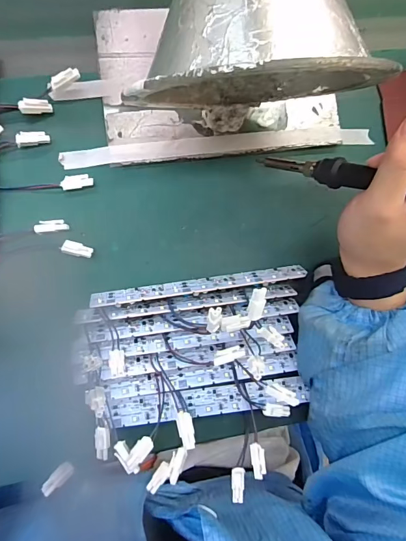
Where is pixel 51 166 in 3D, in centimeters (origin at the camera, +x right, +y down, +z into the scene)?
(-13.3, -9.1, 33.4)

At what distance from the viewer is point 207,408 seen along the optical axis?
339mm

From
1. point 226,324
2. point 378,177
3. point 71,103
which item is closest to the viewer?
point 378,177

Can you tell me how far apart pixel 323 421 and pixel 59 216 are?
0.933 feet

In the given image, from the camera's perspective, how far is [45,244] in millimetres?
325

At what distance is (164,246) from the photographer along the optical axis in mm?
346

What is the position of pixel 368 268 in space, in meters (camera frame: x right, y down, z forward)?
(0.125, -0.002, 0.289)

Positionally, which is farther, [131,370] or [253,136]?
[253,136]

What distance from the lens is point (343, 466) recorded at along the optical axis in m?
0.330

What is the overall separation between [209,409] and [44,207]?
228 mm

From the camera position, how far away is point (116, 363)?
320 mm

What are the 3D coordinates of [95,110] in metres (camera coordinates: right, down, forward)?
(-0.096, -0.142, 0.341)

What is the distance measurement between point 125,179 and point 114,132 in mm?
43

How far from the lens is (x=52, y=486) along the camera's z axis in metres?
0.300

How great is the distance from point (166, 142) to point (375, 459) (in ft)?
1.059

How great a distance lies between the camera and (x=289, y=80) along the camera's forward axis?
0.314 m

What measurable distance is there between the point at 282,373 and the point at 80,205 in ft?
0.759

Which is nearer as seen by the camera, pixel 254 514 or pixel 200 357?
pixel 200 357

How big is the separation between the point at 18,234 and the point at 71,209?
0.049m

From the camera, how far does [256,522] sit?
36.8 cm

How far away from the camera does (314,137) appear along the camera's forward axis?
14.31 inches

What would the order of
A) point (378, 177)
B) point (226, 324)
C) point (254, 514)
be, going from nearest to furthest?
1. point (378, 177)
2. point (226, 324)
3. point (254, 514)

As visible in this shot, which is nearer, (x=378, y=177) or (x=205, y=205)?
(x=378, y=177)
